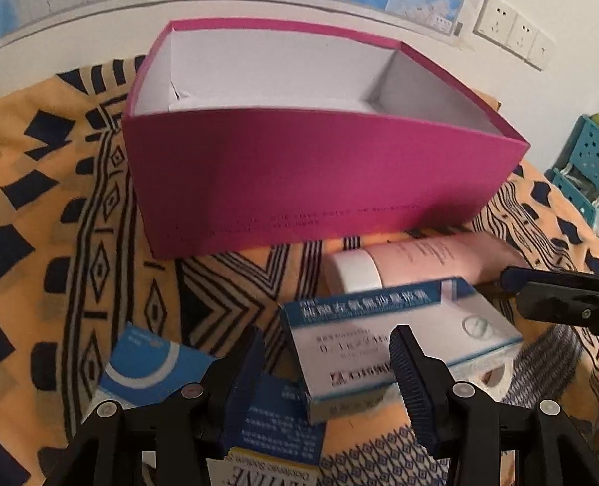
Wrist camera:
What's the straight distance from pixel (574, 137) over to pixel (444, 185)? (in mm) ~887 millimeters
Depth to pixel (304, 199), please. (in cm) It's 18.4 centimeters away.
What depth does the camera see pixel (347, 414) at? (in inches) Roughly 4.4 inches.
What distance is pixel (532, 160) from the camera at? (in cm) Approximately 66.7 centimeters.
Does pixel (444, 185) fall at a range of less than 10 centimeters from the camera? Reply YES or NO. NO
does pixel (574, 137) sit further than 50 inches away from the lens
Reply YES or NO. NO
